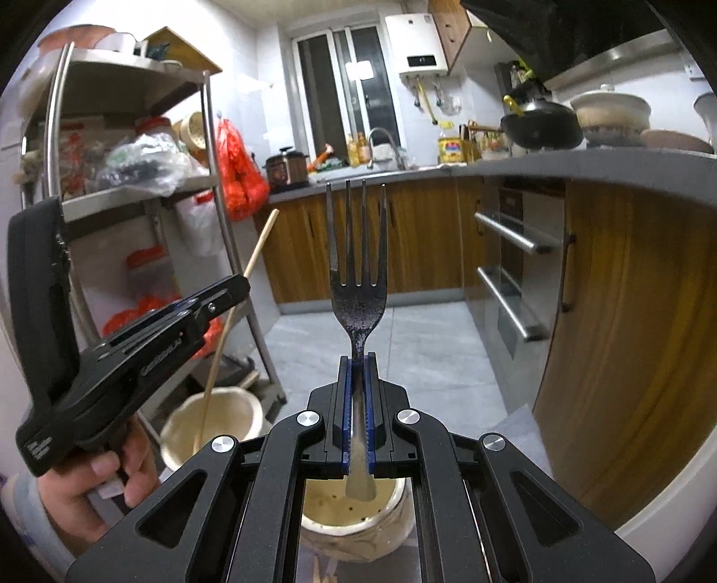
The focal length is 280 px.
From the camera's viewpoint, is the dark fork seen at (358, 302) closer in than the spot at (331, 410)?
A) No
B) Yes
A) No
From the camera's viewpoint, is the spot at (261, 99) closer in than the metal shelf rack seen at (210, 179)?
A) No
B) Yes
A) No
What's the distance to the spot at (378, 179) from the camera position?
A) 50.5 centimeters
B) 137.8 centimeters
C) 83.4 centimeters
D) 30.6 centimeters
B) 137.8 centimeters
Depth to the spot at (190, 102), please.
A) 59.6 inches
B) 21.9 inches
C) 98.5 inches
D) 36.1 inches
D) 36.1 inches
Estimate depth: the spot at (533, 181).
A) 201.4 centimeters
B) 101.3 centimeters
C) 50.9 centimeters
C) 50.9 centimeters
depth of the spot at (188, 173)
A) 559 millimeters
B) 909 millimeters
A) 559 millimeters
